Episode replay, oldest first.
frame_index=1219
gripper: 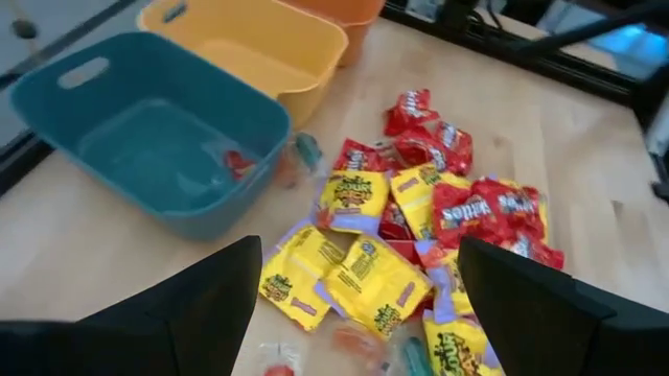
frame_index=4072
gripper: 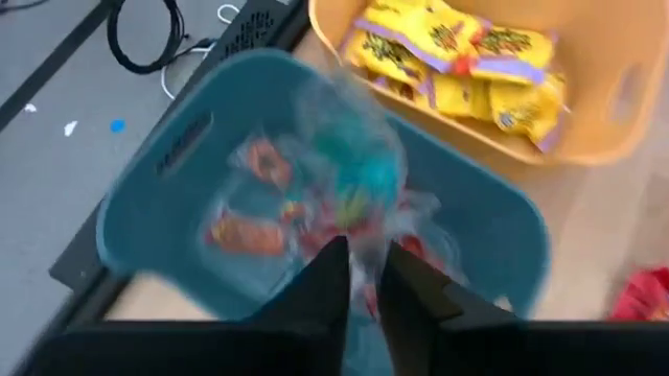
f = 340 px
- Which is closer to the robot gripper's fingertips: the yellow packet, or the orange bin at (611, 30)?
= yellow packet
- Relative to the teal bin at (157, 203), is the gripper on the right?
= yes
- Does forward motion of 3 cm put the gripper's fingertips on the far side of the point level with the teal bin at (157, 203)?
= no
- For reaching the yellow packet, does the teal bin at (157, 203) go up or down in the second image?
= up
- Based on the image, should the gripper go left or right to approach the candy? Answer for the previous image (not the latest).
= left
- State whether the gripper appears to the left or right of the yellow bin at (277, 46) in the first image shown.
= right
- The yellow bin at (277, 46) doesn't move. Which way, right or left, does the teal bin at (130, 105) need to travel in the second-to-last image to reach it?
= right
